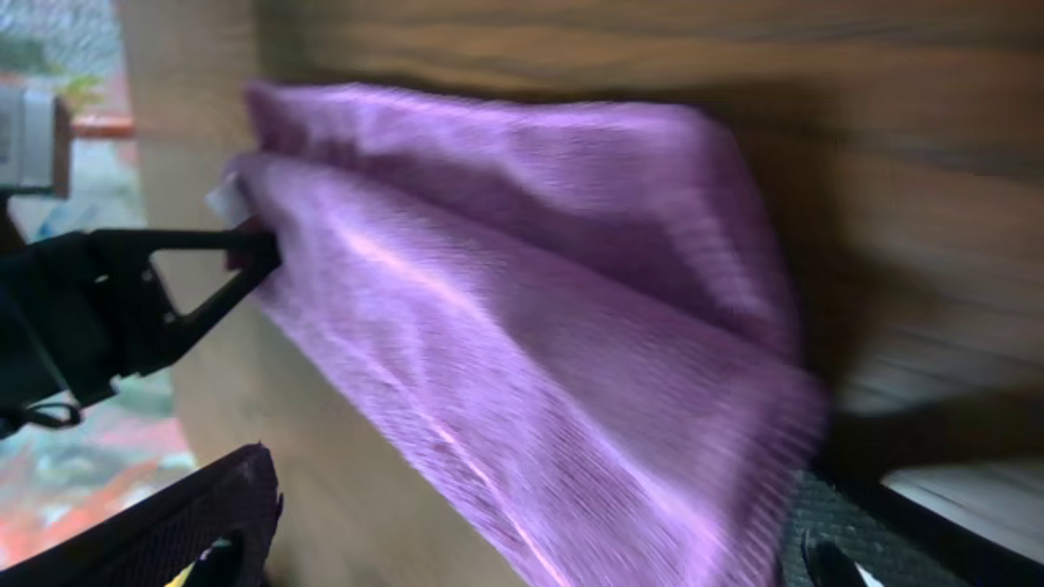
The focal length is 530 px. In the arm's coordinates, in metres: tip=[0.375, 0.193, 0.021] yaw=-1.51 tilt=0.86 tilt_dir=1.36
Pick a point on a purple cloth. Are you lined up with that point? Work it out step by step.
Purple cloth: at (527, 291)
Where the gripper would land if lowered straight down: (594, 446)
Gap right in the image ≈ -0.021 m
Gap up in the image ≈ 0.029 m
Image right, in the arm's axes = (cos(yaw), sin(yaw)) = (cos(-1.51), sin(-1.51)) = (0.061, -0.998)
Image up, in the arm's axes = (-sin(yaw), cos(yaw)) = (0.998, 0.061)
Move = gap right * image right + gap up * image up = -0.021 * (0.061, -0.998) + 0.029 * (0.998, 0.061) = (0.028, 0.023) m
New position = tip + move = (0.375, 0.193) + (0.028, 0.023) = (0.403, 0.216) m
Distance to move = sqrt(0.028^2 + 0.023^2) = 0.036 m
Lined up (within 0.02 m)? 0.036 >= 0.02, so no
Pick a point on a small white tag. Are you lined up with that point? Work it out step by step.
Small white tag: at (225, 201)
Where the gripper would land if lowered straight down: (594, 446)
Gap right in the image ≈ -0.259 m
Gap up in the image ≈ 0.039 m
Image right, in the arm's axes = (cos(yaw), sin(yaw)) = (cos(-1.51), sin(-1.51)) = (0.061, -0.998)
Image up, in the arm's axes = (-sin(yaw), cos(yaw)) = (0.998, 0.061)
Move = gap right * image right + gap up * image up = -0.259 * (0.061, -0.998) + 0.039 * (0.998, 0.061) = (0.023, 0.261) m
New position = tip + move = (0.375, 0.193) + (0.023, 0.261) = (0.398, 0.454) m
Distance to move = sqrt(0.023^2 + 0.261^2) = 0.262 m
Lined up (within 0.02 m)? 0.262 >= 0.02, so no
